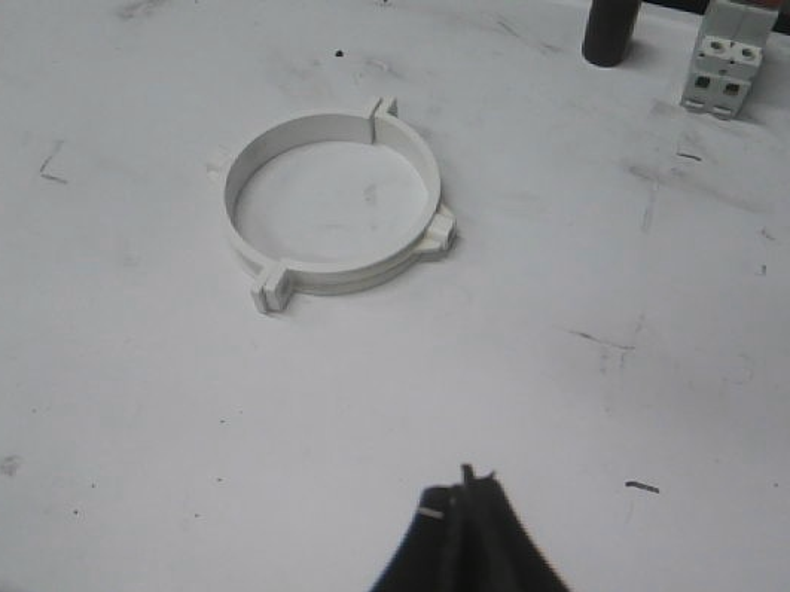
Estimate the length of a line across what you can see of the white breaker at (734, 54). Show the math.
Real size ≈ 3.8 cm
Edges: (696, 41), (759, 64)
Size in the image = sqrt((759 - 696)^2 + (64 - 41)^2) = 67 px
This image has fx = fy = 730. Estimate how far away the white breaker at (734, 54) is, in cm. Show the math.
Depth = focal length * real size / size in the image = 730 * 3.8 / 67 = 41.4 cm
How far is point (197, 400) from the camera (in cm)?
35.7
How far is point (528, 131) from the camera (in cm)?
45.4
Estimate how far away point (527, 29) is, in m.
0.501
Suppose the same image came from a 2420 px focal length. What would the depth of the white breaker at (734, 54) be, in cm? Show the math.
Depth = focal length * real size / size in the image = 2420 * 3.8 / 67 = 137.3 cm
